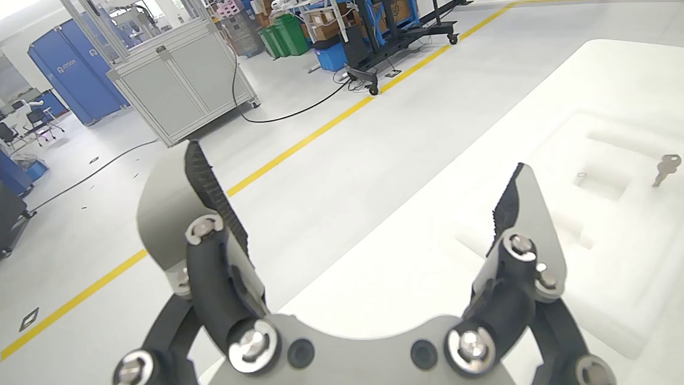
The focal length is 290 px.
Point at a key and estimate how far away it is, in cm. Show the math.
Position in the image: (665, 168)
Edges: (655, 187), (675, 154)
Size in pixels = sqrt((675 - 655)^2 + (187 - 154)^2) = 39 px
Physical size: about 4.1 cm
Distance from the camera = focal length * physical size / size in pixels = 290 * 4.1 / 39 = 30.5 cm
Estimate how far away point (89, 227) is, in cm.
201.2
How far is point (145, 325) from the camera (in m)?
1.164
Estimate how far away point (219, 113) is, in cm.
286.7
